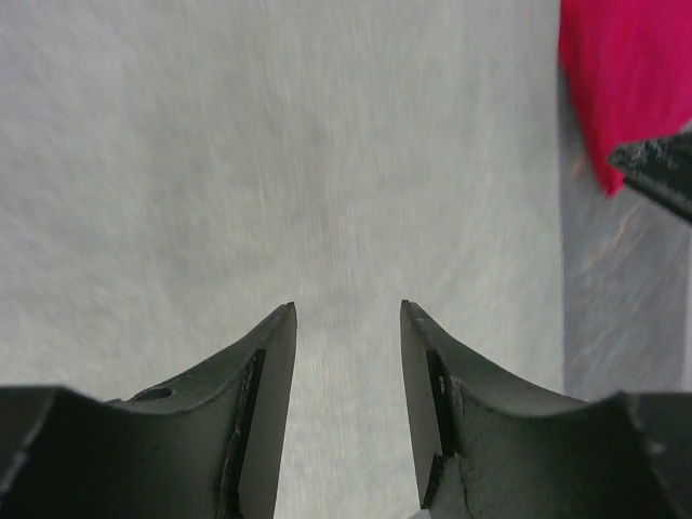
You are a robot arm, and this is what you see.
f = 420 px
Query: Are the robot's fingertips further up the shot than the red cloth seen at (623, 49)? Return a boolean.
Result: False.
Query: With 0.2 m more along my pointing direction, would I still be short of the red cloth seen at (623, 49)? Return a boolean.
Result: true
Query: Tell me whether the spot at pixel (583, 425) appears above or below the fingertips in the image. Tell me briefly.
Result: In the image, the spot at pixel (583, 425) is below the fingertips.
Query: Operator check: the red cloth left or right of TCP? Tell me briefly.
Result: Right, that's it.
